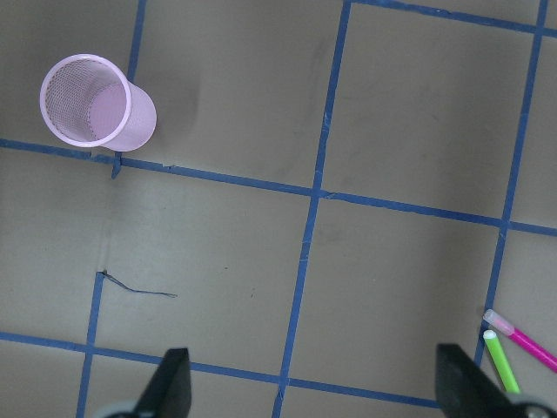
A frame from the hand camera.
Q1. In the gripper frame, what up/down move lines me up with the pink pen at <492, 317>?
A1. down: 0.113 m

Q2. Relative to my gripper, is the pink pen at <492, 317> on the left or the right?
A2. right

